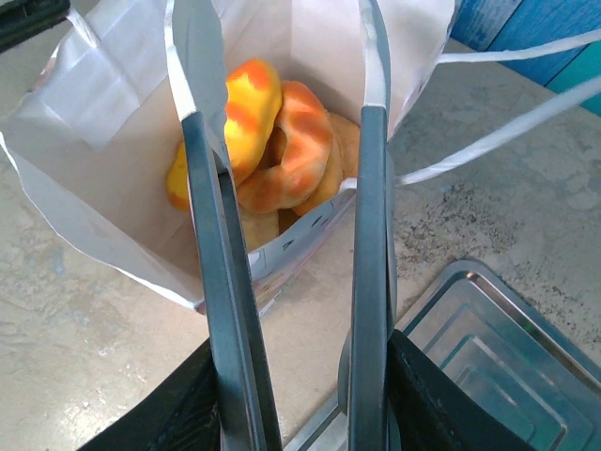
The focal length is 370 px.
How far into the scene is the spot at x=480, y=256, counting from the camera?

41.8 cm

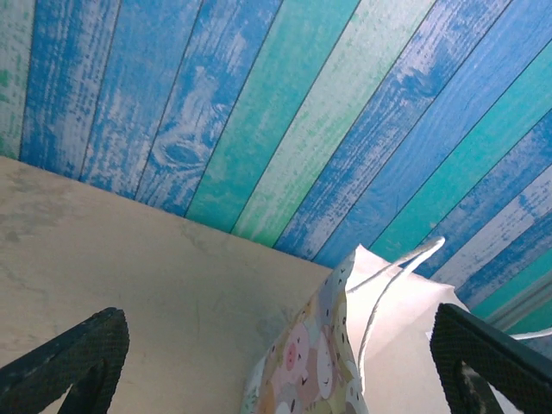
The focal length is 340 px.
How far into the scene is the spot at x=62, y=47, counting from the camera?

46.7 cm

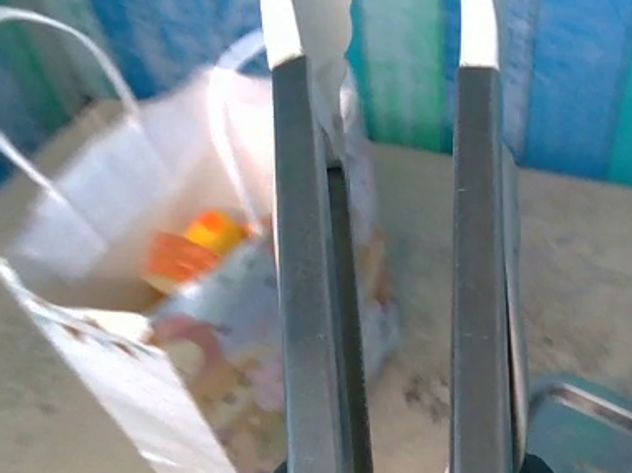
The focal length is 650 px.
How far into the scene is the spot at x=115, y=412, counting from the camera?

45.0 cm

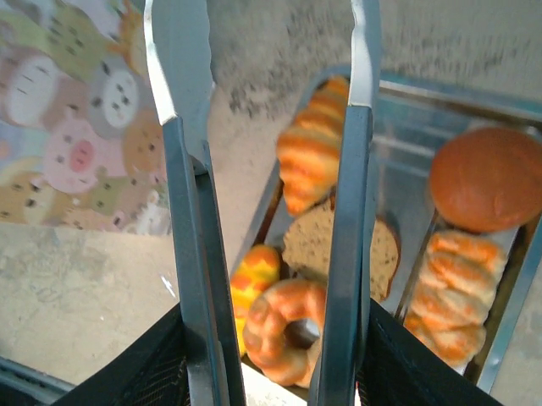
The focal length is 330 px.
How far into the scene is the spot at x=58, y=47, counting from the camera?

23.4 cm

